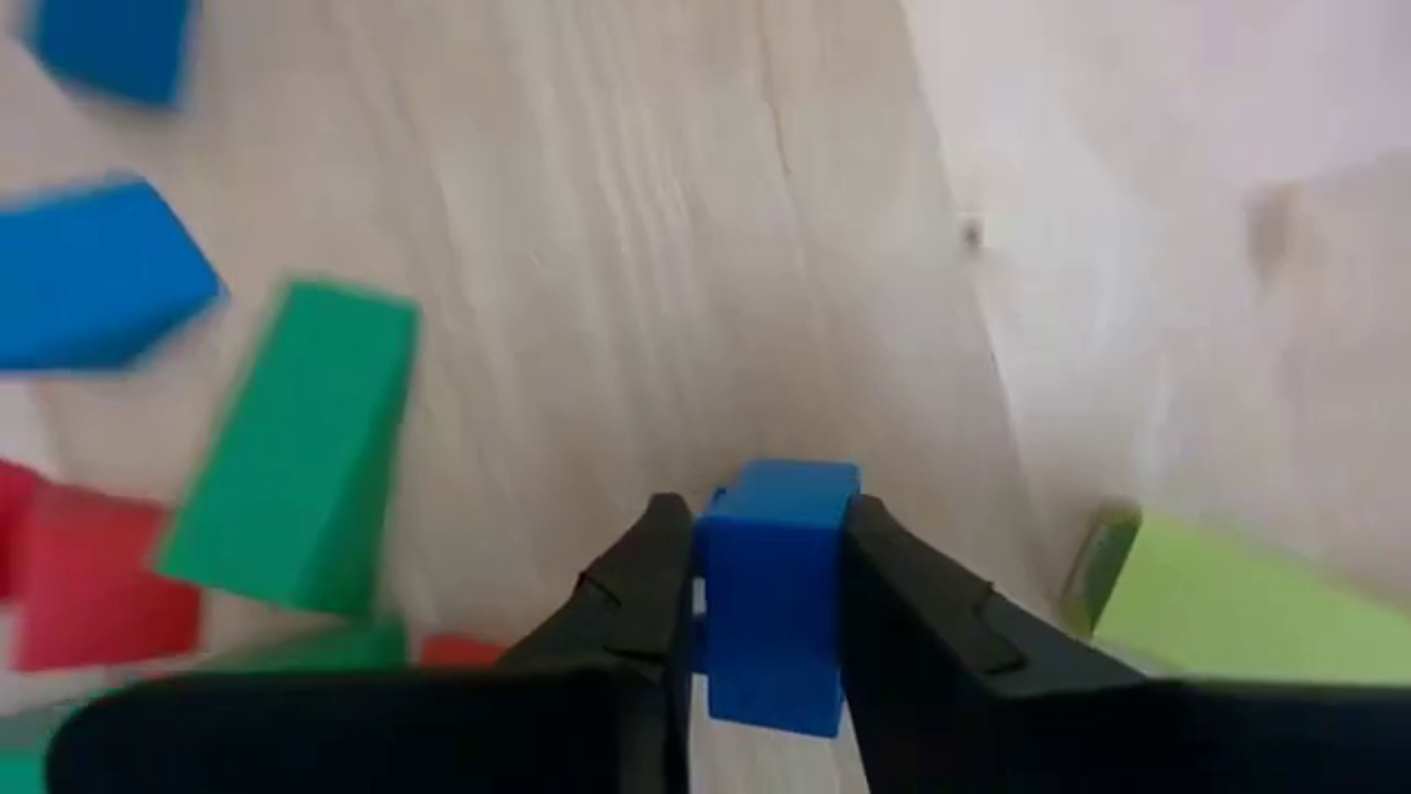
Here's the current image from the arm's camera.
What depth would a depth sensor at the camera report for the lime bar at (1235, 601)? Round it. 11 centimetres.
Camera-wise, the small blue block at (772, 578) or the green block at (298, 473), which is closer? The small blue block.
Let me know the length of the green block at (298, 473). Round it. 6 centimetres.
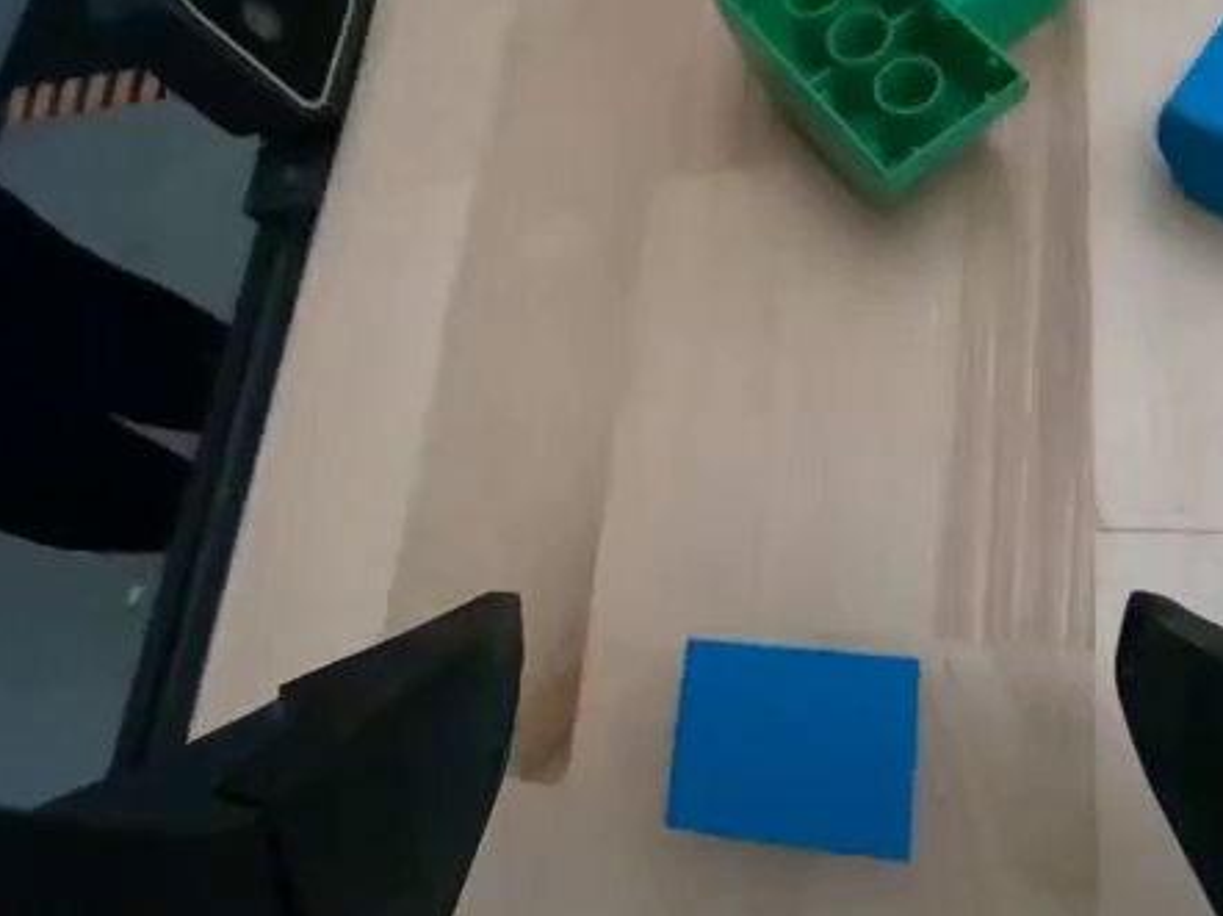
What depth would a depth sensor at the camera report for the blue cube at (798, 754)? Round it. 14 centimetres.
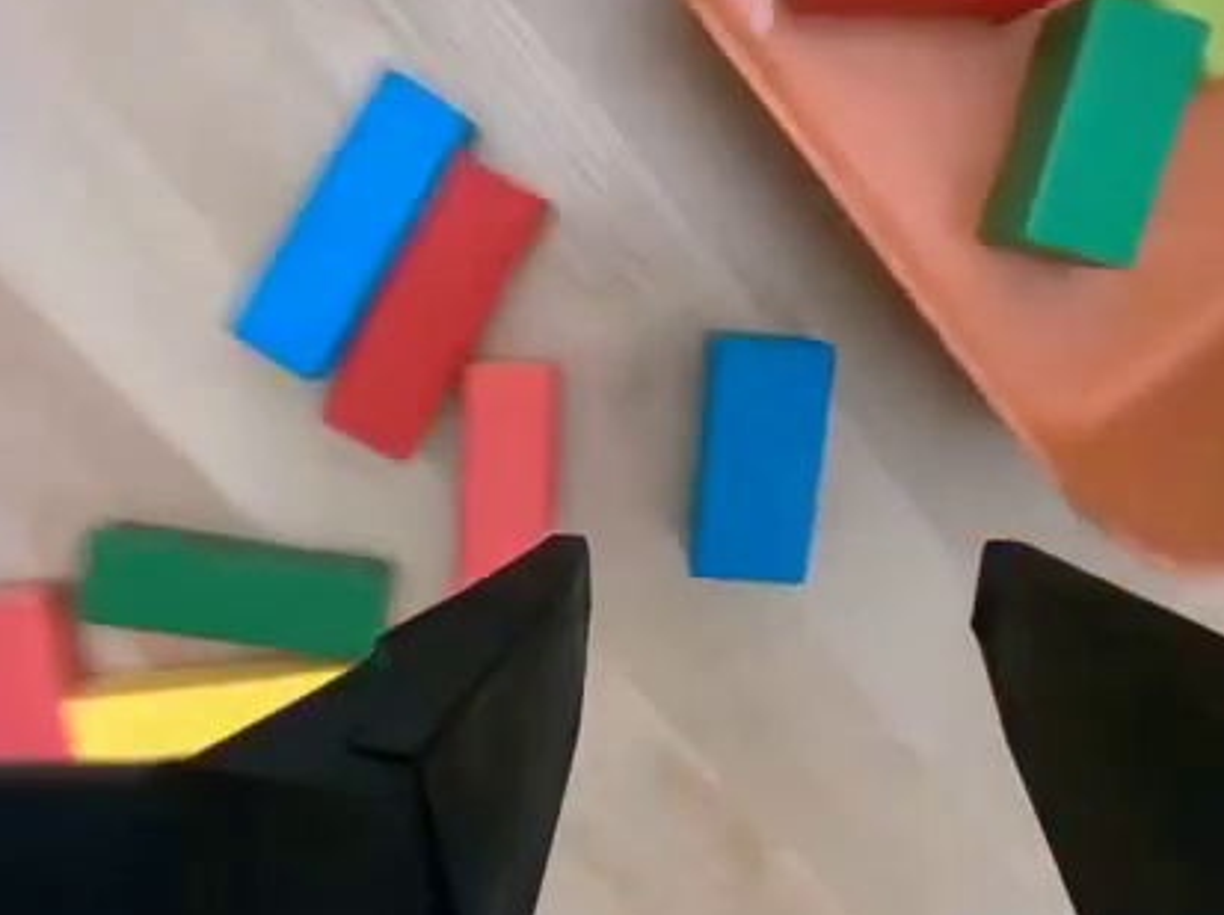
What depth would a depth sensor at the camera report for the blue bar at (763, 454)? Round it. 24 centimetres.
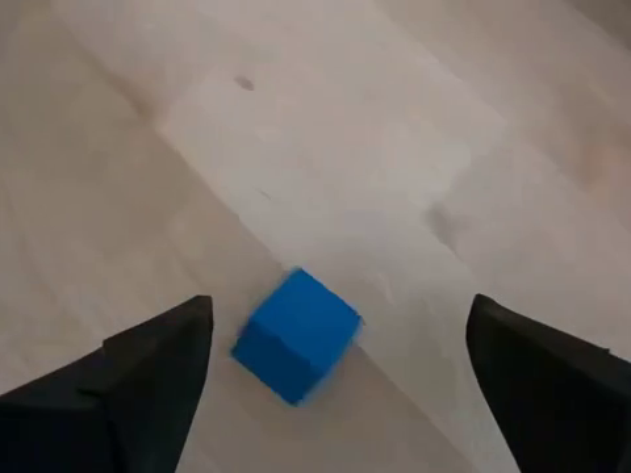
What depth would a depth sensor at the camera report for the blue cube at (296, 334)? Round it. 14 centimetres.
